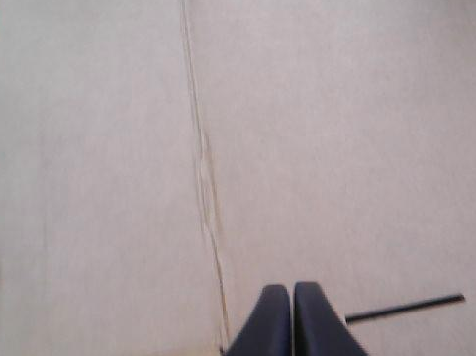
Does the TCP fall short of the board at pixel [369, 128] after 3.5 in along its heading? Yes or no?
yes
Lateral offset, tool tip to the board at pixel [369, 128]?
right by 2 in
